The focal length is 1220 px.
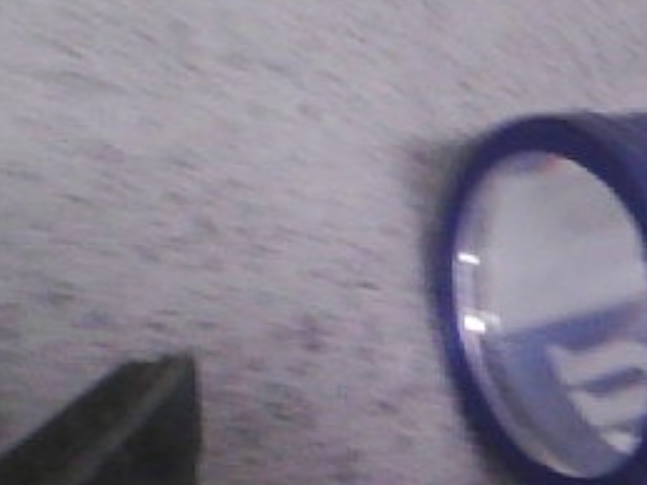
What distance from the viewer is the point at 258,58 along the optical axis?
0.273 m

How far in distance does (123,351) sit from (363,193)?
6.4cm

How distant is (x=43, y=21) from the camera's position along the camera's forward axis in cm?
25.6

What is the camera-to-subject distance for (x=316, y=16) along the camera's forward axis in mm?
283

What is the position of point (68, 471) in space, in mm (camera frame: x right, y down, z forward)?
(-18, 16, 92)

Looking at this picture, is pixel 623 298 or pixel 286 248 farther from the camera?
pixel 623 298

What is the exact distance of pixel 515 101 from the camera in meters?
0.299

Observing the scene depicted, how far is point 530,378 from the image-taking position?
0.897ft

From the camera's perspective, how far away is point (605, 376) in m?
0.285

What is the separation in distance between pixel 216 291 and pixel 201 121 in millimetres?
37

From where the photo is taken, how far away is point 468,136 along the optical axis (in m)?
0.290

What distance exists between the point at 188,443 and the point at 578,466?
0.473 ft

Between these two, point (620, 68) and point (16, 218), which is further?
point (620, 68)

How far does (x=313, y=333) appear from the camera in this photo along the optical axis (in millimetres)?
259

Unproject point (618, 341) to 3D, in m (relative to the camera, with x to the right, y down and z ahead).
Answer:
(0.070, 0.024, 0.290)

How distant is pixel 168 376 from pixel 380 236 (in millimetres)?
165

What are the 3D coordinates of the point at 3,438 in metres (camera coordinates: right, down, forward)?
(-0.055, 0.034, 0.229)

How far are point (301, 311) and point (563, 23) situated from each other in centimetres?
11.2

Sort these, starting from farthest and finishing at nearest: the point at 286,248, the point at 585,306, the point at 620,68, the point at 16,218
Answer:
the point at 620,68 > the point at 585,306 > the point at 286,248 > the point at 16,218

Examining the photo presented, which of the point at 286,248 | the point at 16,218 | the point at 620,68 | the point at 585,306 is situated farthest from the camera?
the point at 620,68

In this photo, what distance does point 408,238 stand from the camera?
27.5 cm
